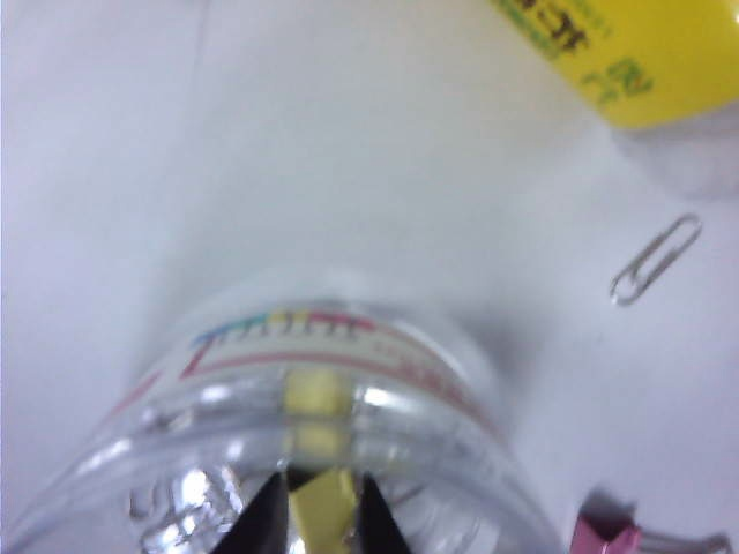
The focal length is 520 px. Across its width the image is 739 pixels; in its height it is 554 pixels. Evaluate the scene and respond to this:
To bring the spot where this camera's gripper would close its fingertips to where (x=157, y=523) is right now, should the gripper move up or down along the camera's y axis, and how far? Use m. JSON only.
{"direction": "down", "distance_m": 0.029}

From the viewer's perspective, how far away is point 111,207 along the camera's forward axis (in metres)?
0.123

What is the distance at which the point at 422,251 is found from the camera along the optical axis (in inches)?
5.07

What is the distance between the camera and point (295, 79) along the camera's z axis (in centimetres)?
11.9

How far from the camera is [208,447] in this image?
13.3 cm

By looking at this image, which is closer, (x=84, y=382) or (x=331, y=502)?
(x=331, y=502)

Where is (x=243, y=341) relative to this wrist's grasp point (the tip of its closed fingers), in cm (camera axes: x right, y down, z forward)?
(-2.3, -2.1, 3.2)

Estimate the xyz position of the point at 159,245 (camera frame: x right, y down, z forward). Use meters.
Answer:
(-0.051, -0.007, 0.125)

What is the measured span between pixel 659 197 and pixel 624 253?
16 millimetres

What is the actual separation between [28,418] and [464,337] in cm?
11.2

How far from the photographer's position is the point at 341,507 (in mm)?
108

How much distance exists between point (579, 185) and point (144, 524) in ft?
0.469

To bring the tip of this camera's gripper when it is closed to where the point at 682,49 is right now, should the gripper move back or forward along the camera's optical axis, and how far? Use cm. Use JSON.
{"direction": "back", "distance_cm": 1.9}

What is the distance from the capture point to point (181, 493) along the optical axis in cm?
13.9

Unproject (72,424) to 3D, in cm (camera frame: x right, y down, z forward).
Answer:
(-7.7, 3.8, 13.4)

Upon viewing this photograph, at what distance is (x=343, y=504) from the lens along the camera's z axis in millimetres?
108

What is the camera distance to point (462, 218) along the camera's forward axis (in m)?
0.128

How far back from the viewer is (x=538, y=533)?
0.481ft

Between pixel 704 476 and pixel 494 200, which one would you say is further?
pixel 704 476

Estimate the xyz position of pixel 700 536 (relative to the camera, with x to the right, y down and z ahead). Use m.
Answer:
(0.093, 0.075, 0.151)

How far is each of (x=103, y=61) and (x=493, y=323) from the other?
0.358 ft

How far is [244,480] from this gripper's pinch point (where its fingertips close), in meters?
0.052

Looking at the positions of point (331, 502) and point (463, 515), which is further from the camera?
point (463, 515)

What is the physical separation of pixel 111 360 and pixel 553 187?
117 mm

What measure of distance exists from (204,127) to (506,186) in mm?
72
